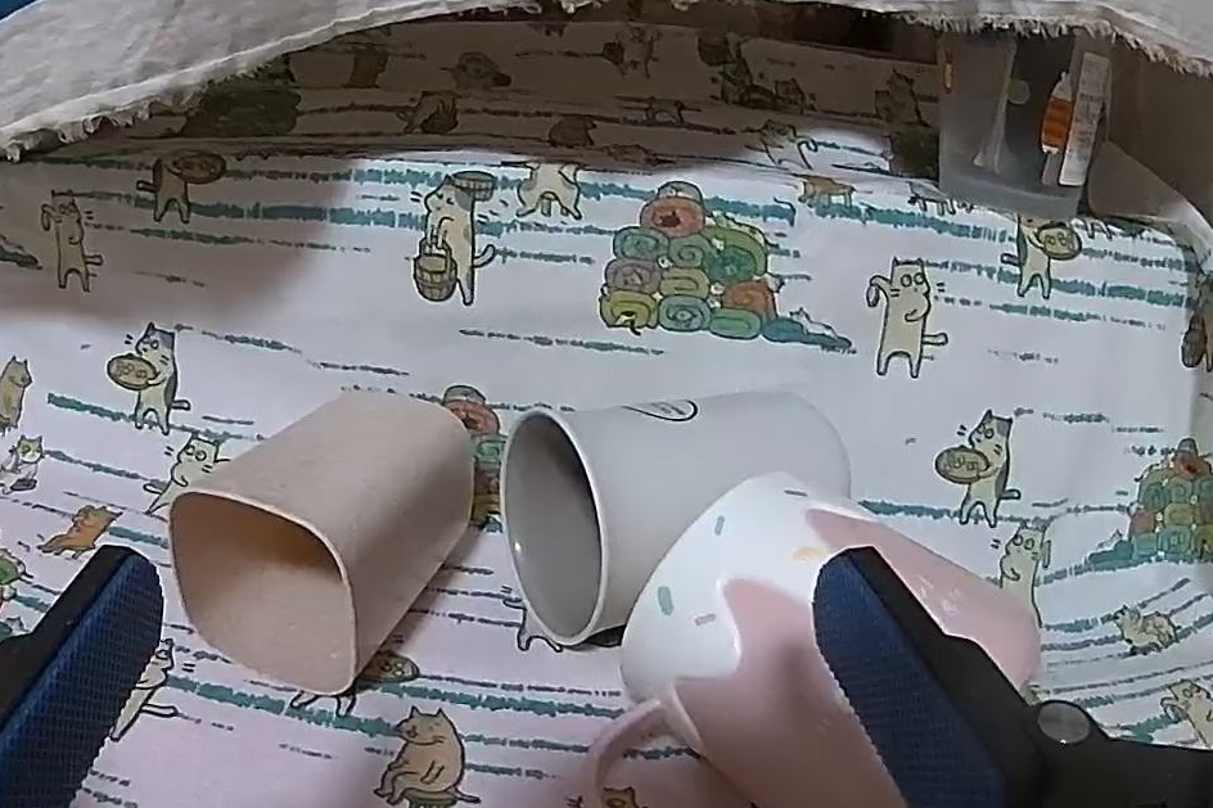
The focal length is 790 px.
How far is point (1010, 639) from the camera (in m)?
0.15
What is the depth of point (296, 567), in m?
0.28
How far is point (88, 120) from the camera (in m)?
0.24
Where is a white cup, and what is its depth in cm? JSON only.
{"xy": [600, 491], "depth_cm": 22.9}
